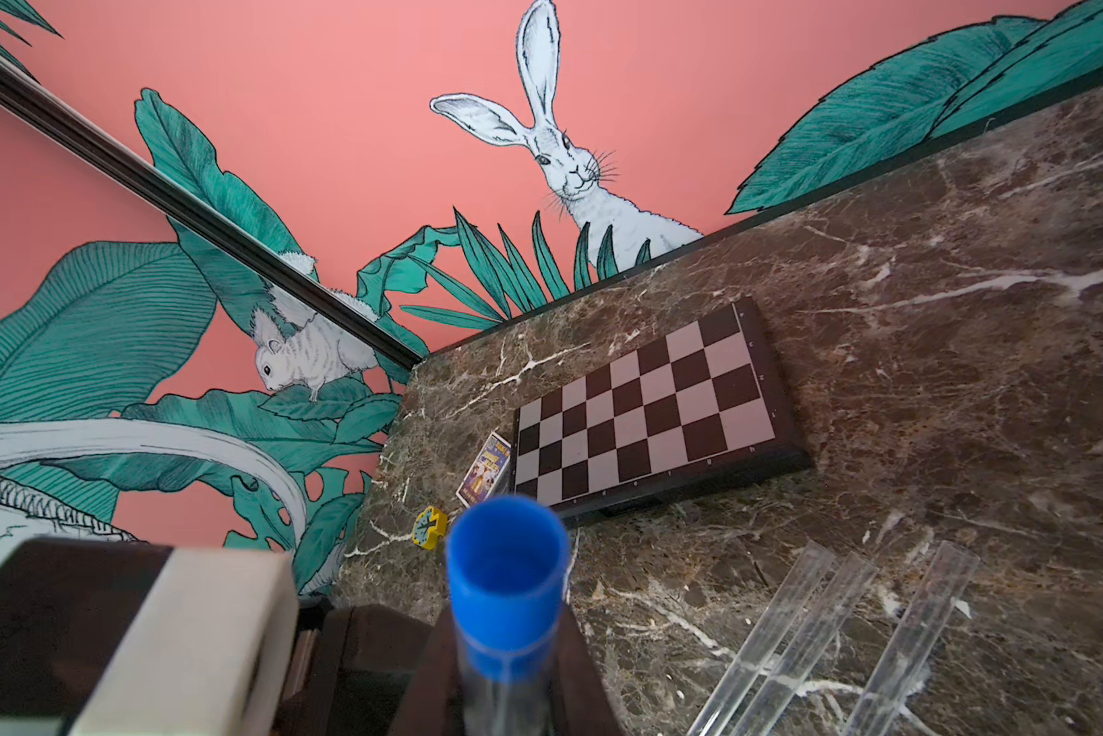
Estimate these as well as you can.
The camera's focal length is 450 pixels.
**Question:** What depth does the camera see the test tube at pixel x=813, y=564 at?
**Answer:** Approximately 29.0 cm.

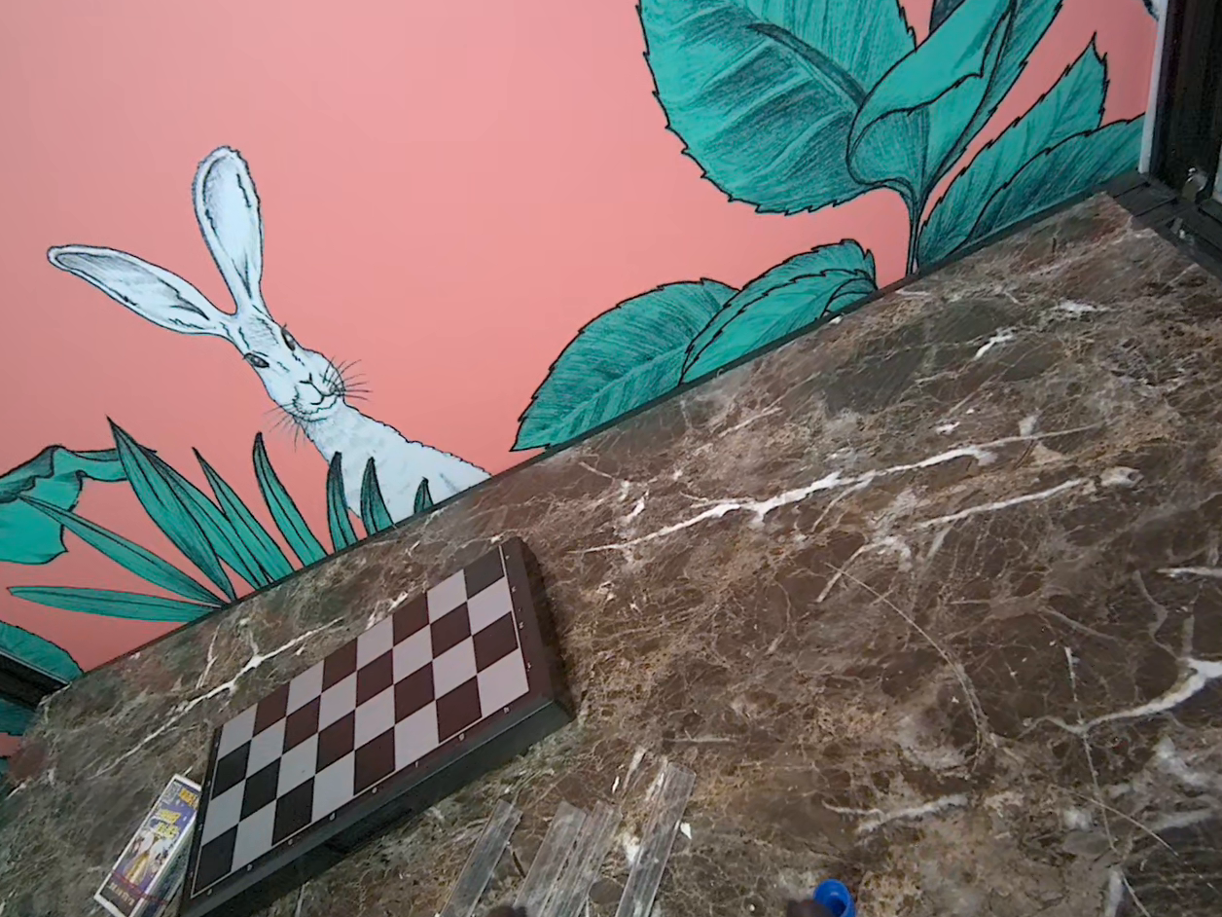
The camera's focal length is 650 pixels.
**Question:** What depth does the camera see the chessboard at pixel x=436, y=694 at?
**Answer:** Approximately 42.2 cm.

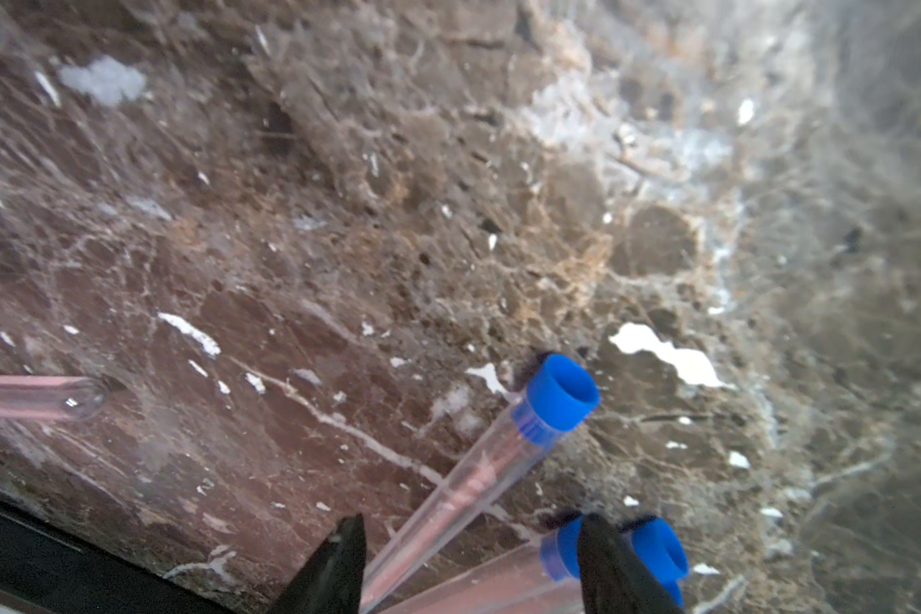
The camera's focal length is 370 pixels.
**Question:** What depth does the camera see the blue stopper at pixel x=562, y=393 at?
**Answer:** Approximately 8.9 cm.

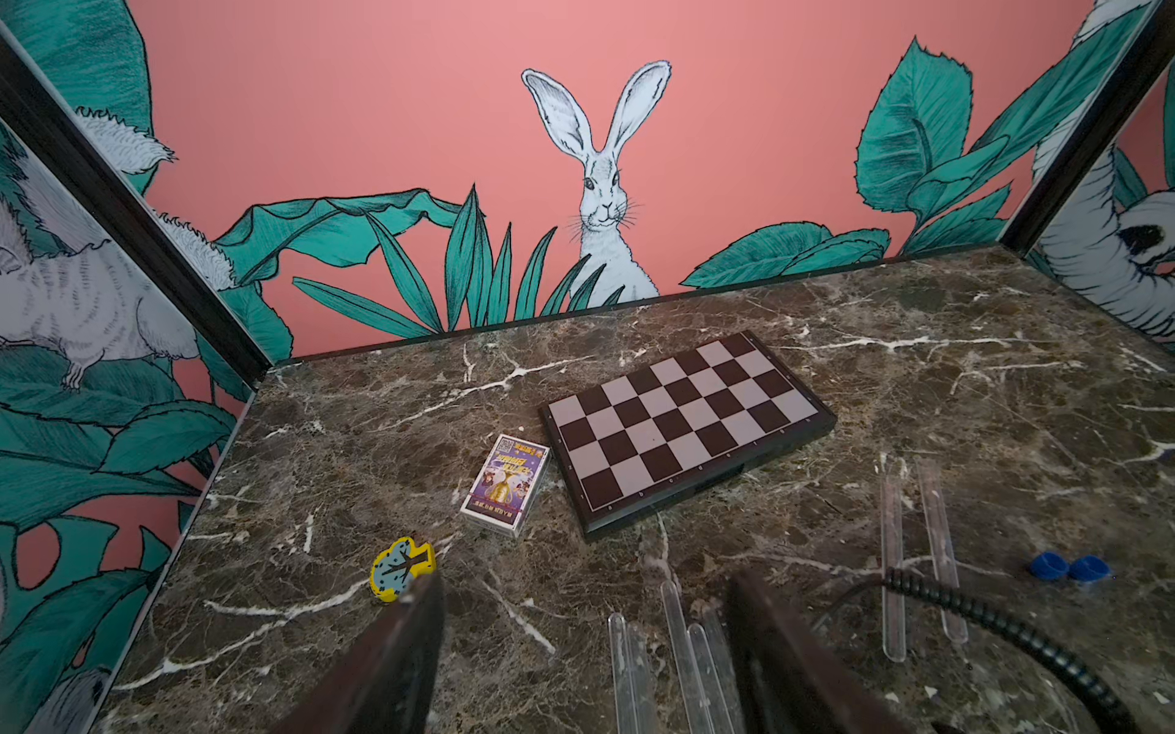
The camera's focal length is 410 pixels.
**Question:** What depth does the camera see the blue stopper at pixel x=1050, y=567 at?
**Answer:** Approximately 32.6 cm.

